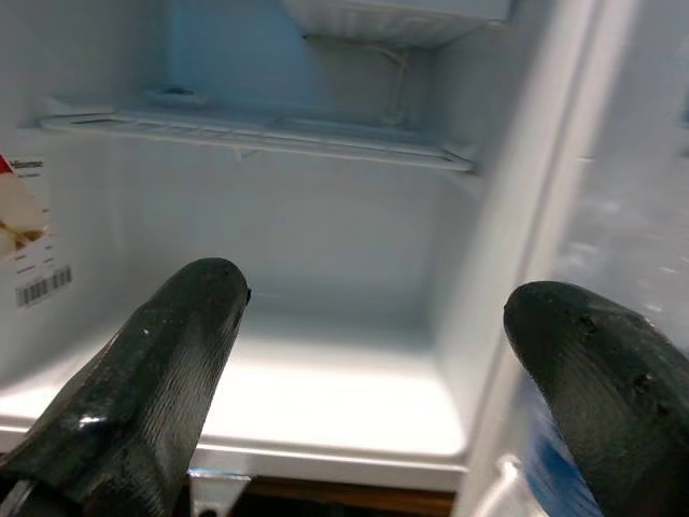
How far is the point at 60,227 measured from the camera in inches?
14.53

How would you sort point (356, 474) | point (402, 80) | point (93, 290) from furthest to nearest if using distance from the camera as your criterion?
point (402, 80), point (93, 290), point (356, 474)

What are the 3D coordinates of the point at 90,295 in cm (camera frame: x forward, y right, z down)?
(41.4, -24.2, 4.2)

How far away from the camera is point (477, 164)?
1.104 feet

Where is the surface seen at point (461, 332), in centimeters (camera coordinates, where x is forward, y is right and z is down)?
(34.1, 9.1, 6.3)

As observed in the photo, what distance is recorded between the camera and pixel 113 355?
0.06 metres

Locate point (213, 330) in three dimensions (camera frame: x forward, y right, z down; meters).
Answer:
(0.083, -0.025, 0.015)

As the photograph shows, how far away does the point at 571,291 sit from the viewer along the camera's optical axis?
0.08 m

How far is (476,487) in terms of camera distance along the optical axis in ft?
0.99

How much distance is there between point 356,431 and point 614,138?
0.26m

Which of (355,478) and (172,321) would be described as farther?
(355,478)

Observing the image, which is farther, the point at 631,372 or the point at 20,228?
the point at 20,228

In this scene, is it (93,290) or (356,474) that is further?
(93,290)

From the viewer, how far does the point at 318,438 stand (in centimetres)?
31.7

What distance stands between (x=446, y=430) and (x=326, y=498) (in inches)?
4.01

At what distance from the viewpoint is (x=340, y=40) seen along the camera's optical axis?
510 millimetres

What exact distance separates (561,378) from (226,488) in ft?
0.96

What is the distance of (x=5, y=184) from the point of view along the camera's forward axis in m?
0.31

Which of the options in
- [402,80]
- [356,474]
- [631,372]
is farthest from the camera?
[402,80]

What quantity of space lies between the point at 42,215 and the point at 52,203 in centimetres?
1.5

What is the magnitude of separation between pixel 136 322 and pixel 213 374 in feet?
0.07

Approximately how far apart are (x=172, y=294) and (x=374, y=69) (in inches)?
19.81

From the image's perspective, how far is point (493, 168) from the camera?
30.2 cm
